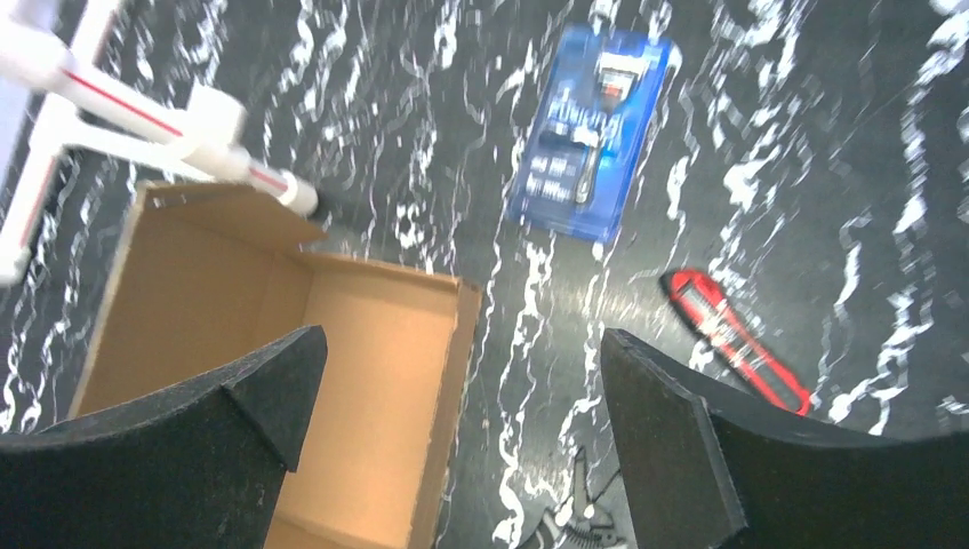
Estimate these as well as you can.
Query: teleop check: sideways distance from claw to the red-and-black handle in inches?
Result: Right: 7.1 inches.
Query: How far in front of the tool tip does the small blue blister pack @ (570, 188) sit along the gripper's axis, ignoring sideways offset in inches?
Result: About 10.8 inches.
Query: Robot, how far forward along the gripper's axis is the box @ (216, 285) from your fingertips in inches?
Result: About 6.3 inches.
Query: What's the forward offset of the red-and-black handle from the fingertips along the tool axis in inches?
Result: About 6.6 inches.
Query: How far do I need to slide sideways to line up with the small blue blister pack in inches?
Result: Right: 3.5 inches.
Query: The gripper must shift which way to line up with the box @ (216, 285), left or right?
Result: Left.
